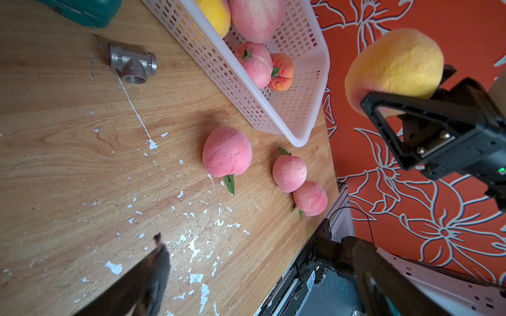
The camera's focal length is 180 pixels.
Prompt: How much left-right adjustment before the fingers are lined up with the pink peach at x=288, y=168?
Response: Right: 2.7 inches

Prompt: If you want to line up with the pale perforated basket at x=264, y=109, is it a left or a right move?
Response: Right

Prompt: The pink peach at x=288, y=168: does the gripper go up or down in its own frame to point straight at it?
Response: Down

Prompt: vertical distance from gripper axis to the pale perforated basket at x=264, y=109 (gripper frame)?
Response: Up: 1.1 inches

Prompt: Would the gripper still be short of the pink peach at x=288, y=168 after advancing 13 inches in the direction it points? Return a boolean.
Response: False

